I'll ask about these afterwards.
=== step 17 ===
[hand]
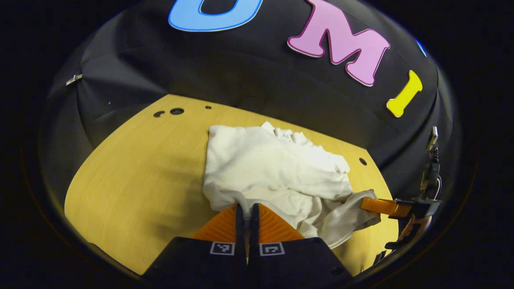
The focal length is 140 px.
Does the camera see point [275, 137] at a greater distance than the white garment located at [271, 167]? yep
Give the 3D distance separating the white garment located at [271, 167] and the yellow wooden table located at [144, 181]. 11.1in
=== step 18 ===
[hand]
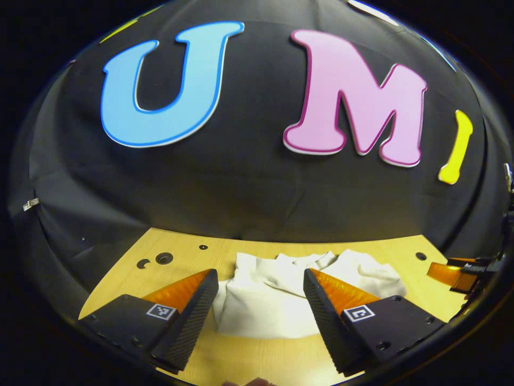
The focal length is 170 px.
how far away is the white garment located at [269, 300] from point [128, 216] 20.0in
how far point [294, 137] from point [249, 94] 4.7in
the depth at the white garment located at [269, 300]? 9.7in
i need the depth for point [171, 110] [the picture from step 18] 10.1in
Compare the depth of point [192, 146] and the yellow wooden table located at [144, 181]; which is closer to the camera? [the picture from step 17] the yellow wooden table located at [144, 181]
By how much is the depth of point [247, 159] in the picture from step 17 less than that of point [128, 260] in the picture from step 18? 2.2in
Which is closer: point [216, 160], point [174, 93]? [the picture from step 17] point [216, 160]
